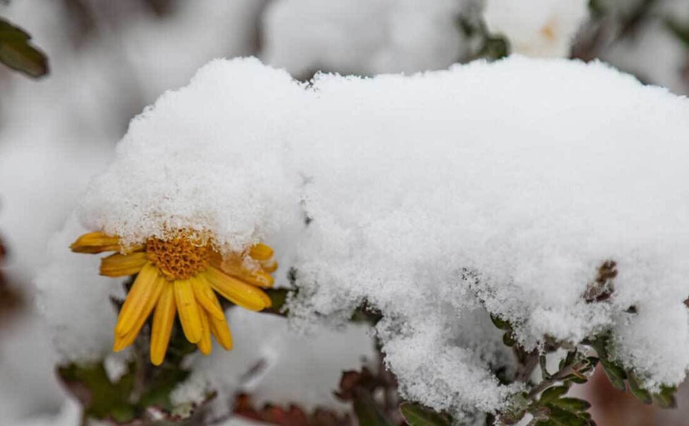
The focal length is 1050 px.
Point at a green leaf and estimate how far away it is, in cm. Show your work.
Location: (100, 391)
Opposite edges: (59, 368), (138, 414)
Apparent size = √((138 − 59)² + (414 − 368)²) = 91 px
Physical size ≈ 2.5 cm
Depth = focal length × physical size ÷ apparent size = 1050 × 2.5 ÷ 91 = 28.8 cm
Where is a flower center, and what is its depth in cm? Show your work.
Location: (178, 257)
Opposite edges: (146, 252), (207, 262)
Apparent size = √((207 − 146)² + (262 − 252)²) = 62 px
Physical size ≈ 1.4 cm
Depth = focal length × physical size ÷ apparent size = 1050 × 1.4 ÷ 62 = 23.7 cm
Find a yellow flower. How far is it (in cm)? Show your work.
Location: (181, 286)
Opposite edges: (70, 247), (267, 294)
Apparent size = √((267 − 70)² + (294 − 247)²) = 203 px
Physical size ≈ 4.5 cm
Depth = focal length × physical size ÷ apparent size = 1050 × 4.5 ÷ 203 = 23.3 cm
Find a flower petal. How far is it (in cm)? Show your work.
Location: (163, 324)
Opposite edges: (156, 364), (170, 282)
Apparent size = √((170 − 156)² + (364 − 282)²) = 83 px
Physical size ≈ 1.9 cm
Depth = focal length × physical size ÷ apparent size = 1050 × 1.9 ÷ 83 = 24.0 cm
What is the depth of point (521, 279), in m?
0.215
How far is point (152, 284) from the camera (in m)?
0.233
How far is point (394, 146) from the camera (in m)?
0.238
